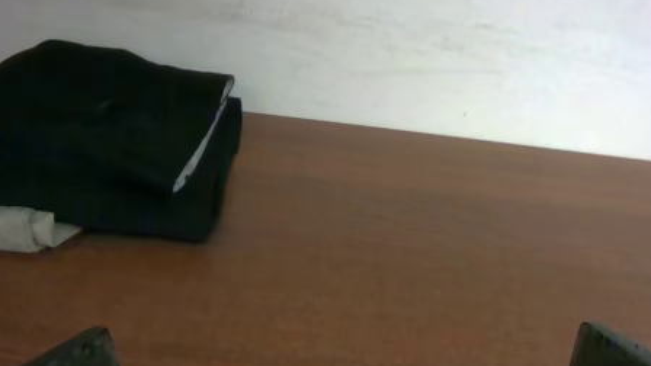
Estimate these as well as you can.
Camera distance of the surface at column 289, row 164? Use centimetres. 51.9 centimetres
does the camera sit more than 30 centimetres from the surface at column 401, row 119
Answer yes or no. yes
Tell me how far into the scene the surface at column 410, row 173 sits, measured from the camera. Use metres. 0.526 metres
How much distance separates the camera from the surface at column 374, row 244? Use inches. 16.1 inches
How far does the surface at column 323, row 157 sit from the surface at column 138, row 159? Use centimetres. 20.3 centimetres
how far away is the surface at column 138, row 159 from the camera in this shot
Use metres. 0.409 metres
